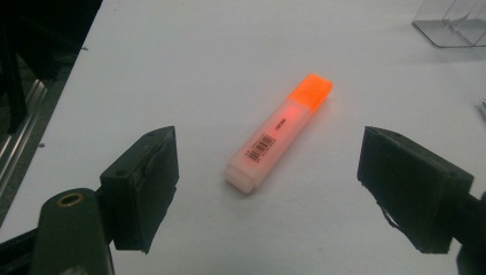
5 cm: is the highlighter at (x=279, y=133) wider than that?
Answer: no
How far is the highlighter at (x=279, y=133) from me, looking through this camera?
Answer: about 17.5 cm
